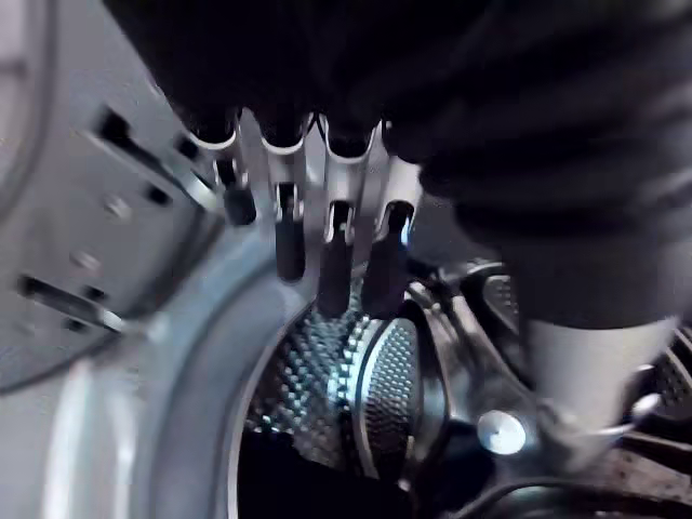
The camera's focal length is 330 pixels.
depth of the spot at pixel (639, 399): 8.0cm
the spot at pixel (119, 184) ↔ the spot at pixel (639, 399) distance: 17.8cm
the spot at pixel (158, 49) observed depth: 6.5cm
lens-to-spot at pixel (119, 184) distance: 12.5cm
the spot at pixel (101, 237) depth value: 13.2cm
farther object (the spot at pixel (141, 324) | the spot at pixel (148, 32)): the spot at pixel (141, 324)
camera range to the spot at pixel (381, 188): 12.9cm
